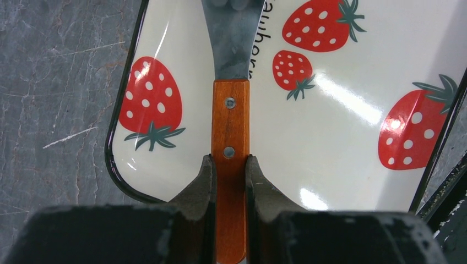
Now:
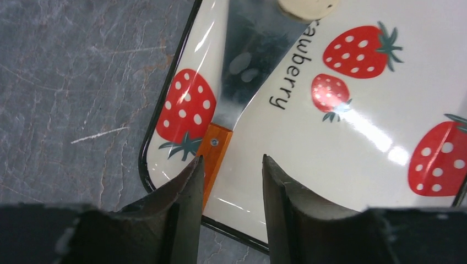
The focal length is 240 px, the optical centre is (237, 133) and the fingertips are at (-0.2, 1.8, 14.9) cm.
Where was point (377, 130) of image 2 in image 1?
[344, 104]
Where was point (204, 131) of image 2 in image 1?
[169, 119]
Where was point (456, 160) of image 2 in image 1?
[426, 130]
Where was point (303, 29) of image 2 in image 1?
[262, 4]
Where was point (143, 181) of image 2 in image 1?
[113, 176]
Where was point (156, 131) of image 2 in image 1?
[119, 123]
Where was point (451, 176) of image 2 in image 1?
[421, 148]
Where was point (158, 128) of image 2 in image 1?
[121, 120]
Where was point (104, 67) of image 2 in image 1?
[67, 68]
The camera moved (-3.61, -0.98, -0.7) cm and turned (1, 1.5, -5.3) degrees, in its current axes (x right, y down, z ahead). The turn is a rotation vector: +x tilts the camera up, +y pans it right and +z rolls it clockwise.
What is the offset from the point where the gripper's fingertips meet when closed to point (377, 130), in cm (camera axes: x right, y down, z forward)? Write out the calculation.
Same point in image 1: (344, 104)
Lens distortion: small
With the camera's turn undone = (344, 104) rotated by (-1, -1.5, 5.3) degrees = (338, 118)
Parallax in x = 338 − 377 = -39 px
Pixels from centre = 338 − 237 = 101 px
Depth = (focal length × move right − pixels from centre × move ahead) ÷ parallax = (240 × (-3.61) − 101 × (-0.7)) ÷ (-39) = (-866.4 − (-70.7)) ÷ (-39) = -795.7 ÷ (-39) = 20.4 cm
Right of the camera = (x − centre x) × depth ÷ focal length = (377 − 237) × 20.4 ÷ 240 = 11.9 cm
Down from the camera = (y − centre y) × depth ÷ focal length = (130 − 133) × 20.4 ÷ 240 = -0.3 cm
From the fingertips = (right, down, depth) − fingertips = (11.9, -0.3, 20.4) − (-0.2, 1.8, 14.9) = (12.1, -2.1, 5.5) cm
If I closed now, would that point be between the fingertips? no
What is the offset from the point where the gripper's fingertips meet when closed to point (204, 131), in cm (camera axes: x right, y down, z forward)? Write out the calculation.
Same point in image 1: (169, 119)
Lens distortion: small
With the camera's turn undone = (169, 119) rotated by (-1, -1.5, 5.3) degrees = (164, 117)
Parallax in x = 164 − 204 = -40 px
Pixels from centre = 164 − 237 = -73 px
Depth = (focal length × move right − pixels from centre × move ahead) ÷ parallax = (240 × (-3.61) − (-73) × (-0.7)) ÷ (-40) = (-866.4 − 51.1) ÷ (-40) = -917.5 ÷ (-40) = 22.9 cm
Right of the camera = (x − centre x) × depth ÷ focal length = (204 − 237) × 22.9 ÷ 240 = -3.1 cm
Down from the camera = (y − centre y) × depth ÷ focal length = (131 − 133) × 22.9 ÷ 240 = -0.2 cm
From the fingertips = (right, down, depth) − fingertips = (-3.1, -0.2, 22.9) − (-0.2, 1.8, 14.9) = (-2.9, -2.0, 8.0) cm
If I closed now, would that point be between the fingertips? no
